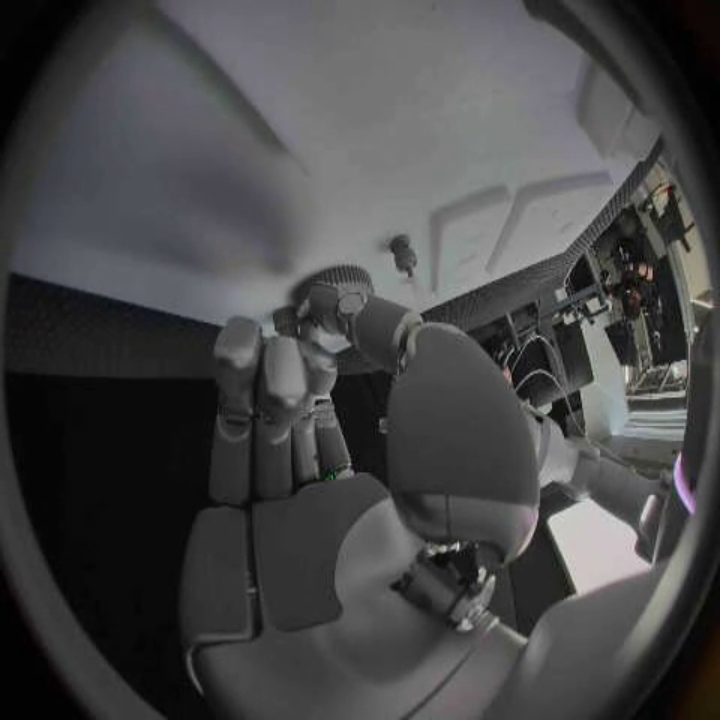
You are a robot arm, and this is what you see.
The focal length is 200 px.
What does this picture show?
It shows a wrist camera's view of your grey robotic hand with its fingertips at a ridged round part by a pale surface.
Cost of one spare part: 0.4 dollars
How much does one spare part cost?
One spare part costs 0.4 dollars.
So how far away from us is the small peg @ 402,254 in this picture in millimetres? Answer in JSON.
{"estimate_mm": 113}
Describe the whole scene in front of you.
Your grey jointed hand is reaching toward a pale surface, with its thumb and fingertips close to a round part with a ridged edge. A small dark peg-like piece stands on the surface nearby, and there are raised or recessed outlines further along it. On the right, the background is cluttered with equipment and pale cables.
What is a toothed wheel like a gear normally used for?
It is used to pass turning motion from one part of a machine to another.
